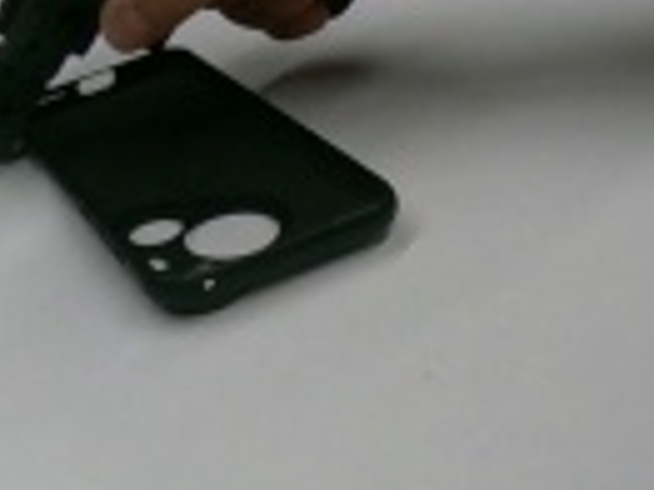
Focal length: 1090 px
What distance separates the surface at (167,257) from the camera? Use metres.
0.315
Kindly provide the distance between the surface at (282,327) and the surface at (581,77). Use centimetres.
16.3
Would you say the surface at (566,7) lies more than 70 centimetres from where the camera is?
No.
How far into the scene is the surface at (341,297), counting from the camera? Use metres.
0.301
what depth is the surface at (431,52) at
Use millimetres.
432
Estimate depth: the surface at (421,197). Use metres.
0.342
